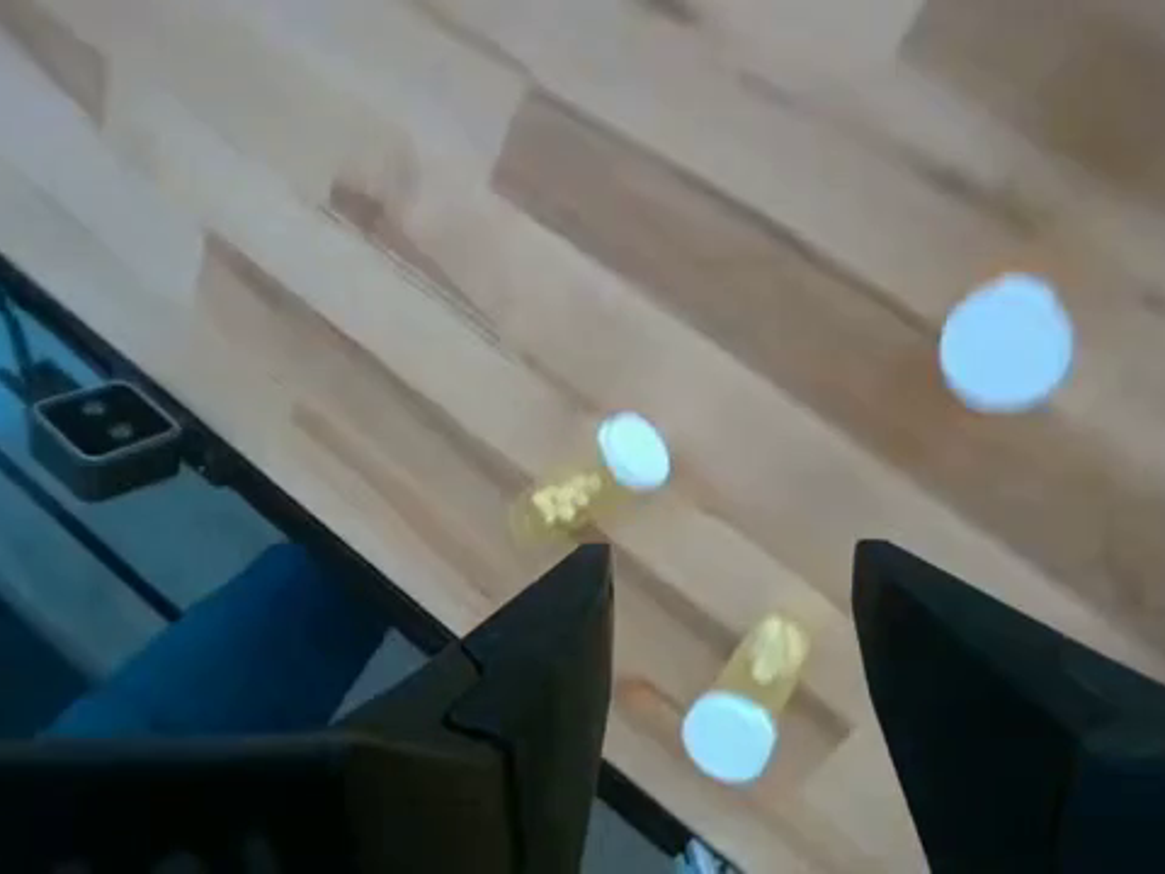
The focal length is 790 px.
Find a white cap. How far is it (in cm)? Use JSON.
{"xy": [1008, 338], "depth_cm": 16.8}
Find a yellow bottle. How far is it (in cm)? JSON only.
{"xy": [734, 714], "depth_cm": 23.3}
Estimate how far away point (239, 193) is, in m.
0.328
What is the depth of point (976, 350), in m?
0.171
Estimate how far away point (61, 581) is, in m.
2.055
